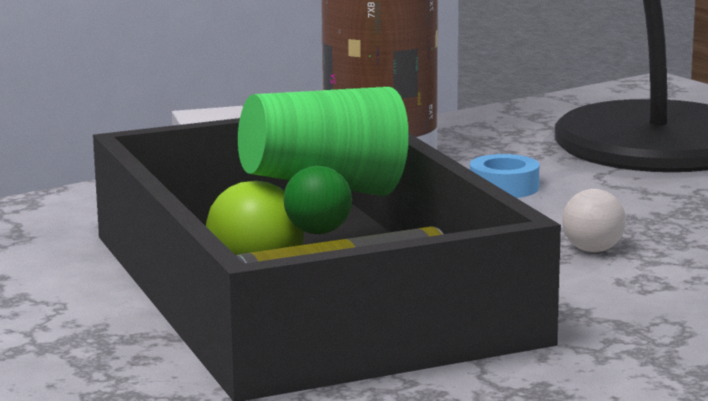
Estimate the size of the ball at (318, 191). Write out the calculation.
True size ≈ 4.2 cm
Edges: (318, 166), (318, 234)
Size in pixels = 234 − 166 = 68 px
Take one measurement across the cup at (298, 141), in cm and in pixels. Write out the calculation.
True size ≈ 10.9 cm
Edges: (238, 141), (407, 141)
Size in pixels = 407 − 238 = 169 px
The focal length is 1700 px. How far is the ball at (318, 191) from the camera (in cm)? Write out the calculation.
Distance = focal length × true size / size in pixels = 1700 × 4.2 / 68 = 105.0 cm
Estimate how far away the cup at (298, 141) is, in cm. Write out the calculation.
Distance = focal length × true size / size in pixels = 1700 × 10.9 / 169 = 109.6 cm
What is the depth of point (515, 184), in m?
1.267
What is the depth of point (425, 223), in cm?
113.0
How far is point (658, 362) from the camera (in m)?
0.977
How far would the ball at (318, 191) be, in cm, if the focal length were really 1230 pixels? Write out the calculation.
Distance = focal length × true size / size in pixels = 1230 × 4.2 / 68 = 76.0 cm
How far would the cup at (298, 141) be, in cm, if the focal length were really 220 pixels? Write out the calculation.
Distance = focal length × true size / size in pixels = 220 × 10.9 / 169 = 14.2 cm
